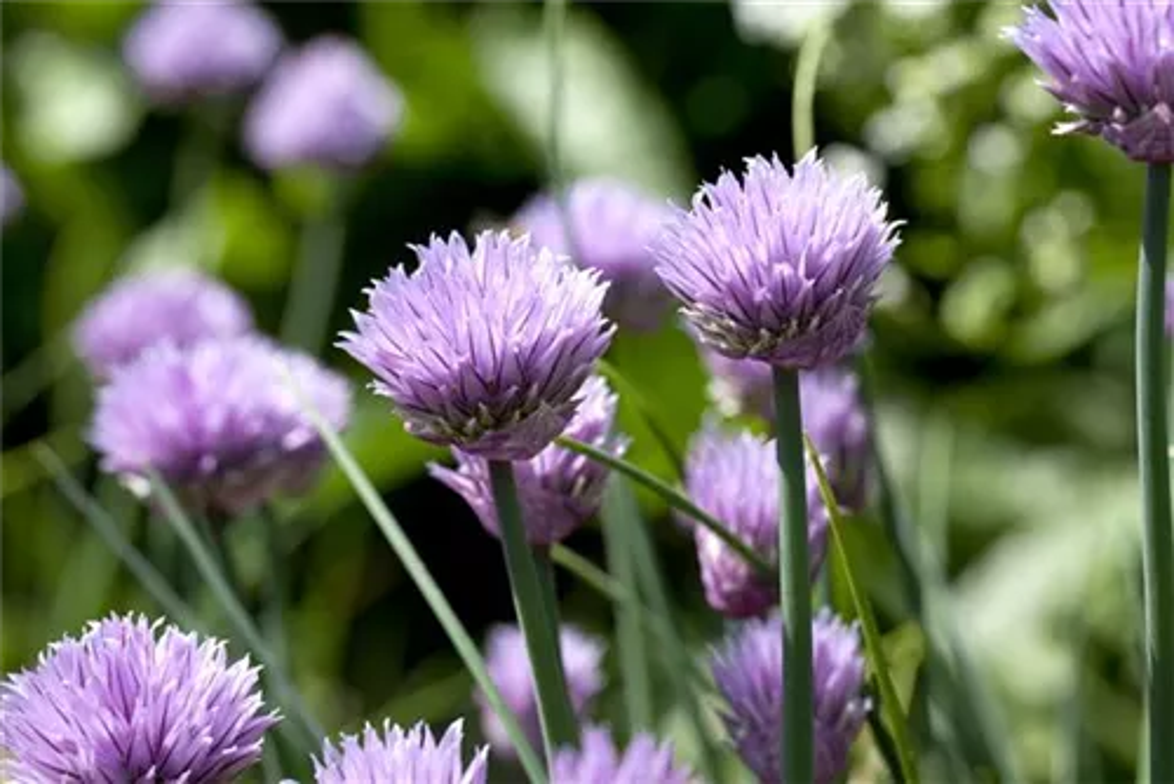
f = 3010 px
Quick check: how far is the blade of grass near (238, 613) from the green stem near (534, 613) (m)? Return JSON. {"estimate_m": 0.082}
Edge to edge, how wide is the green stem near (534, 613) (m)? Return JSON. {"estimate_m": 0.004}
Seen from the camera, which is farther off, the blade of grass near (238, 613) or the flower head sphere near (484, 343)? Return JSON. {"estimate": "blade of grass"}
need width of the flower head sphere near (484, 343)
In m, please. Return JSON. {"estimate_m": 0.031}
